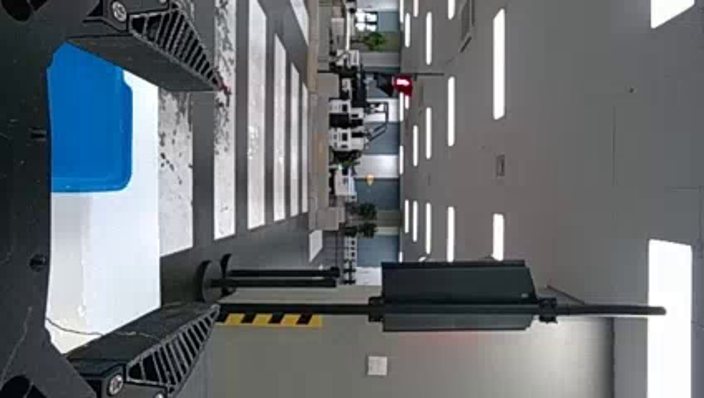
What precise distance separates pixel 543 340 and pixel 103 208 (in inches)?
101.72

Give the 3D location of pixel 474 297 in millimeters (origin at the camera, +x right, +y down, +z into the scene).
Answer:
(559, 461, 1648)

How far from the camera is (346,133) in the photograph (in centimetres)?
927.4

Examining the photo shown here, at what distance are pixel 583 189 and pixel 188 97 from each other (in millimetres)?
2814

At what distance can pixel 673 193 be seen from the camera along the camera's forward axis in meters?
1.88

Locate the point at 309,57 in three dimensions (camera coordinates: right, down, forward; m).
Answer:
(-0.763, -2.508, 6.384)

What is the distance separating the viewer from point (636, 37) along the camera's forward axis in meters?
2.13

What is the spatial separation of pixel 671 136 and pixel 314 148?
574.9 cm

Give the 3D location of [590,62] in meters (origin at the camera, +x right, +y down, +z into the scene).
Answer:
(1.721, -0.984, 2.577)

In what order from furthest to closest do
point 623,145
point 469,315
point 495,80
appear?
point 495,80, point 623,145, point 469,315

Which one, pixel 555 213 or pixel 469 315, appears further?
pixel 555 213

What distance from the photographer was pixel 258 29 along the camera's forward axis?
352.8 cm

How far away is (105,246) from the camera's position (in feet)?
1.53

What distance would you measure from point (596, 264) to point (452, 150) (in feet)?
14.21

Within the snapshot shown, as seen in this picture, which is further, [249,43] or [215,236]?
[249,43]

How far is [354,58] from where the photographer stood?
29.138ft

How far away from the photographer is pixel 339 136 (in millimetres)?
9217

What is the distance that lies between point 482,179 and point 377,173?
714.9cm

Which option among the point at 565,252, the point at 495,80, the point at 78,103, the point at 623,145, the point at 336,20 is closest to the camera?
the point at 78,103

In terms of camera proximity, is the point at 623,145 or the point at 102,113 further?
the point at 623,145

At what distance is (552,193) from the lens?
3.10m

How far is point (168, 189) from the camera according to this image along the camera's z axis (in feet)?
6.46

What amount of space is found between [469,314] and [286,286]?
1235 millimetres
